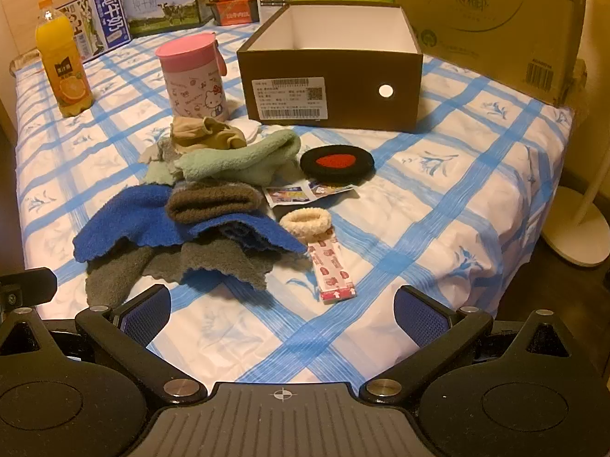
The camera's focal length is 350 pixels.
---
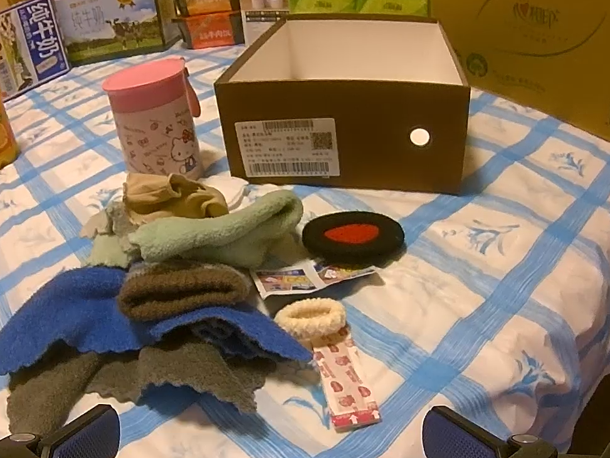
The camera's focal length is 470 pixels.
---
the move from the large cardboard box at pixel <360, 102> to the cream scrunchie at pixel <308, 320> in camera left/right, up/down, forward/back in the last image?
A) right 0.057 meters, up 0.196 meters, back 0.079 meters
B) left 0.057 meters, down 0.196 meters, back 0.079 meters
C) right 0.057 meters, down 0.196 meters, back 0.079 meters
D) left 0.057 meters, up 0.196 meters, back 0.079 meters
B
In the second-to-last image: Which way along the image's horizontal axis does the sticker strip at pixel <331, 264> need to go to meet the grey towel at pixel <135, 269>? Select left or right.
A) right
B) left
B
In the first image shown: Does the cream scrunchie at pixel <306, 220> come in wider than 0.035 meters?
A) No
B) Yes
B
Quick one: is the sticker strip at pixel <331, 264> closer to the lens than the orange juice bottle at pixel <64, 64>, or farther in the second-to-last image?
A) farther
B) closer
B
